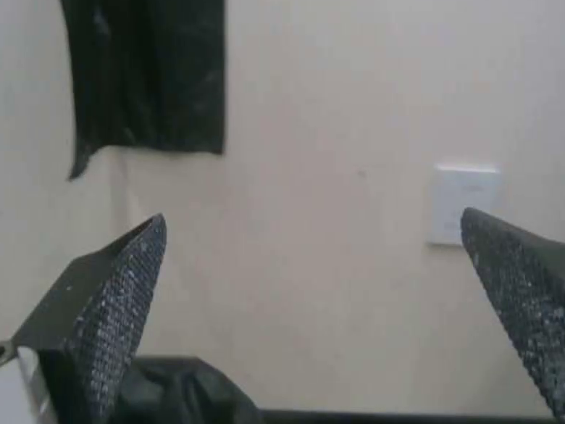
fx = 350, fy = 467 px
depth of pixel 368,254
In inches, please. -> Maybe 21.3 inches.
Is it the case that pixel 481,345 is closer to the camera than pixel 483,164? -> no
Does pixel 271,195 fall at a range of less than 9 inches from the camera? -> no
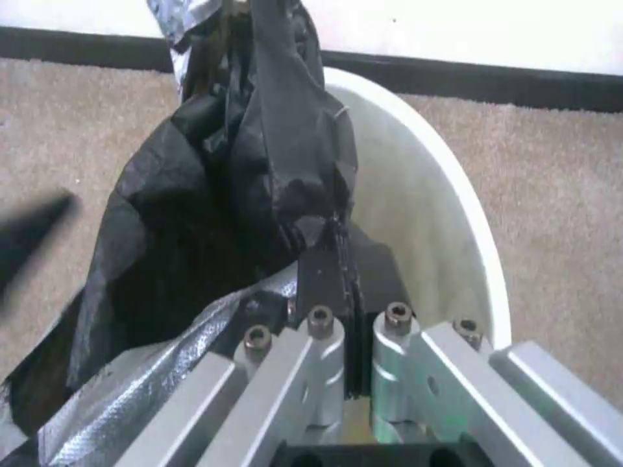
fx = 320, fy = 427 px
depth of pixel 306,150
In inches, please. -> Maybe 5.3 inches.
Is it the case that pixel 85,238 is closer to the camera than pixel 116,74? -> yes
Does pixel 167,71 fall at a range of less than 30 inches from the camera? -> yes
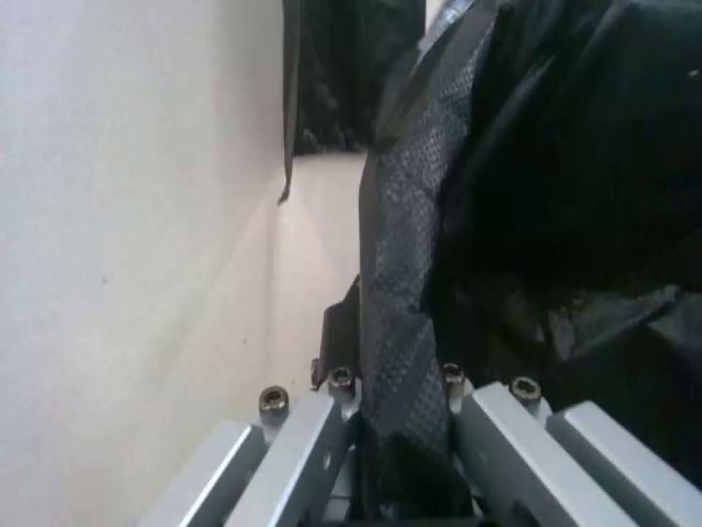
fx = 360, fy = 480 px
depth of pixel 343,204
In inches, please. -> Maybe 17.9 inches.
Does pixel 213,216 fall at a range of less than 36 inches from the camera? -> yes
